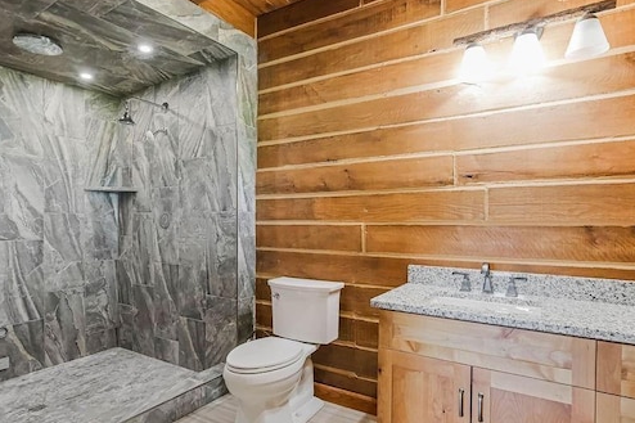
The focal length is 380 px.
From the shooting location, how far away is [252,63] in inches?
116

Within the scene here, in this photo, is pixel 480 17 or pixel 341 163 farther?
pixel 341 163

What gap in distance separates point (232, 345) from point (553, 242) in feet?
7.09

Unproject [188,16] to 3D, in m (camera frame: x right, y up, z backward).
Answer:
(-0.82, 1.24, -2.39)

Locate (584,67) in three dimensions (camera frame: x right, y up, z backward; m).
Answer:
(1.30, 0.71, -1.97)

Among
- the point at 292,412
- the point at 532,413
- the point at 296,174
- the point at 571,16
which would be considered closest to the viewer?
the point at 532,413

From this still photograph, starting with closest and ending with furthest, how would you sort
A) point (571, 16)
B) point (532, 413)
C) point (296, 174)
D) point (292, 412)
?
1. point (532, 413)
2. point (571, 16)
3. point (292, 412)
4. point (296, 174)

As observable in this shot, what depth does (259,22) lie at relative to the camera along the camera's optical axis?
297cm

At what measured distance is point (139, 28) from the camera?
2.36 metres

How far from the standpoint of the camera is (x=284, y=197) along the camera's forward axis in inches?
112

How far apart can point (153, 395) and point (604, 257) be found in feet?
8.89

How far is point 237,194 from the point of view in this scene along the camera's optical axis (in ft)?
9.25

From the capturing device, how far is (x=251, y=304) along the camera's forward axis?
293cm

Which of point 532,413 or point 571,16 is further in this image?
point 571,16

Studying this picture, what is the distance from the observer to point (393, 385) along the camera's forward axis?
6.08 ft

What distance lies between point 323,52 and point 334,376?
7.35ft

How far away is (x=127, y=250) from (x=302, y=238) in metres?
1.79

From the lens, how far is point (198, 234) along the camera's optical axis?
3000 millimetres

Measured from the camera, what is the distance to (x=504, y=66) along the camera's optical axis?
84.1 inches

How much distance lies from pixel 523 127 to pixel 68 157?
3.40 metres

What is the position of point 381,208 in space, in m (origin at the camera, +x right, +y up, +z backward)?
(0.40, 0.02, -2.46)

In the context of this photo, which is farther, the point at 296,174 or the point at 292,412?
the point at 296,174

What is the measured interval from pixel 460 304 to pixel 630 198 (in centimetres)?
92
